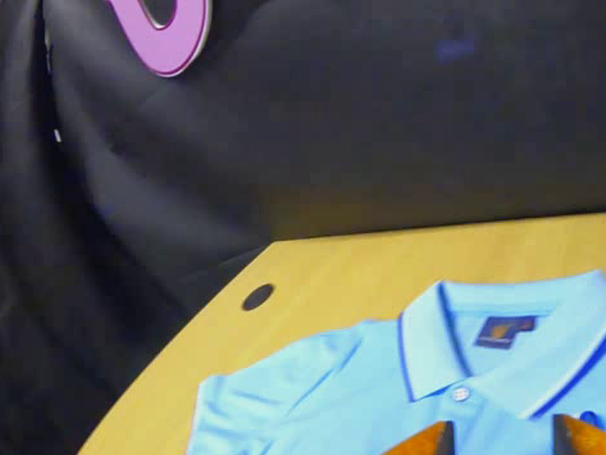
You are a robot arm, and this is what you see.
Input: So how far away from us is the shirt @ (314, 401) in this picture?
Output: 29.9 centimeters
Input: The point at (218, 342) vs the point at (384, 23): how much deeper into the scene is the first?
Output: 16.9 centimeters
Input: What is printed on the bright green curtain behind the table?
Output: The backdrop is black, not green.
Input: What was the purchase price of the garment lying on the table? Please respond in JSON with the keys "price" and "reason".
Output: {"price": null, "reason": "The purchase price cannot be determined from the photo."}
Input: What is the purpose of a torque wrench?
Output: A torque wrench is used to tighten a fastener to a specified torque.
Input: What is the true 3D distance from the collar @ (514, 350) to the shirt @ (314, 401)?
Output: 16.3 centimeters
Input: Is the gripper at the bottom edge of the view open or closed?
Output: The gripper appears to be open, as its two tips are visibly apart.
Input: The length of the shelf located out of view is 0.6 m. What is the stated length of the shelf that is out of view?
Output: 0.6 m
